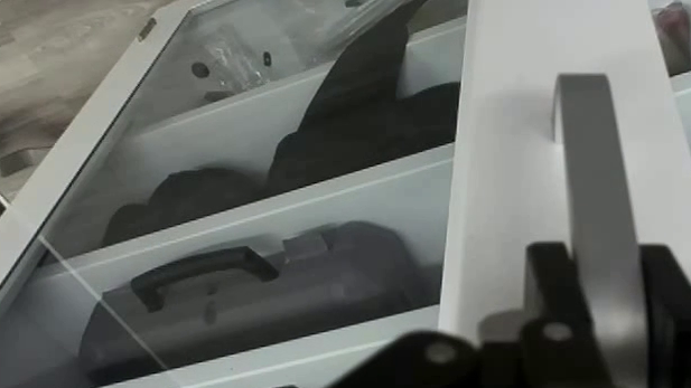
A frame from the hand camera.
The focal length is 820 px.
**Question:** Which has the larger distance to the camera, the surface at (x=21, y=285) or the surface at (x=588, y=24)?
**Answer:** the surface at (x=21, y=285)

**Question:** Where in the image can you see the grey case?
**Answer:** (x=260, y=300)

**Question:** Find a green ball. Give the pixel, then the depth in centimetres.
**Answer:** I can't find the green ball in this picture.

